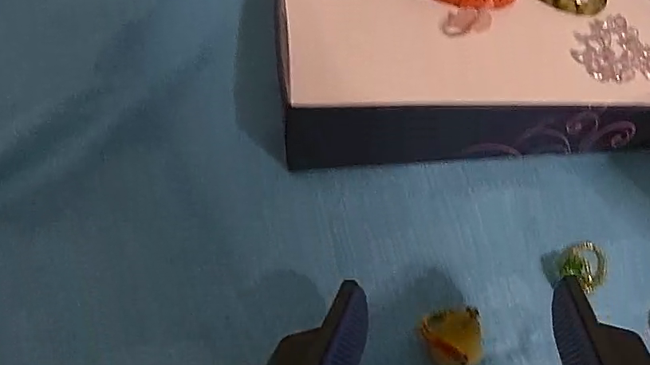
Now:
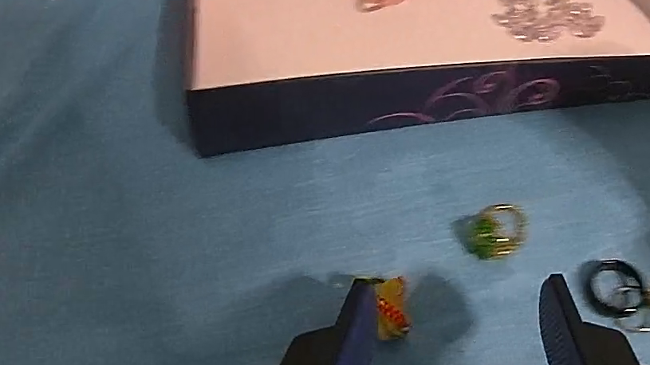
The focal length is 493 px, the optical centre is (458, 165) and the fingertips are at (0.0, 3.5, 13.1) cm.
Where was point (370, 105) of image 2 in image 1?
[462, 135]
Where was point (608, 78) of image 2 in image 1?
out of view
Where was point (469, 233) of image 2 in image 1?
[555, 269]
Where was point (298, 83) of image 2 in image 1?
[397, 109]
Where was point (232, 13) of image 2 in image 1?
[319, 25]
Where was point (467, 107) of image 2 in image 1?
[553, 144]
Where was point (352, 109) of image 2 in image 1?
[443, 137]
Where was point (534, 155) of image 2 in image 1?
[614, 197]
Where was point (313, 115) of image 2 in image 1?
[405, 139]
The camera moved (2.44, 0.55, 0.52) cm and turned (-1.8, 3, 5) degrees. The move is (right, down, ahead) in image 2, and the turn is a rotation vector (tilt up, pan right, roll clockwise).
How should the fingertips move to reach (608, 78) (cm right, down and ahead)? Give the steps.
Match in image 1: out of view, so can't triangulate
Depth by eye ≈ 22.1 cm
Right of the camera ≈ 7.1 cm
Down from the camera ≈ -4.1 cm
From the fingertips = (right, down, depth) − fingertips = (7.1, -4.1, 22.1) − (0.0, 3.5, 13.1) = (7.1, -7.6, 9.0) cm
Between the fingers? no
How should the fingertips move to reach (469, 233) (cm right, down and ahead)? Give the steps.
Match in image 1: (555, 269)
Lens distortion: small
Without the rotation = (555, 269) rotated by (1.8, -3, -5) degrees = (536, 244)
Shift in x = 536 − 469 = 67 px
Pixels from centre = 536 − 458 = 78 px
Depth = (focal length × move right − pixels from centre × move ahead) / shift = (493 × 2.44 − 78 × 0.52) / 67 = (1202.92 − 40.56) / 67 = 1162.36 / 67 = 17.3 cm
Right of the camera = (x − centre x) × depth / focal length = (469 − 458) × 17.3 / 493 = 0.4 cm
Down from the camera = (y − centre y) × depth / focal length = (233 − 165) × 17.3 / 493 = 2.4 cm
From the fingertips = (right, down, depth) − fingertips = (0.4, 2.4, 17.3) − (0.0, 3.5, 13.1) = (0.4, -1.1, 4.2) cm
Between the fingers? no
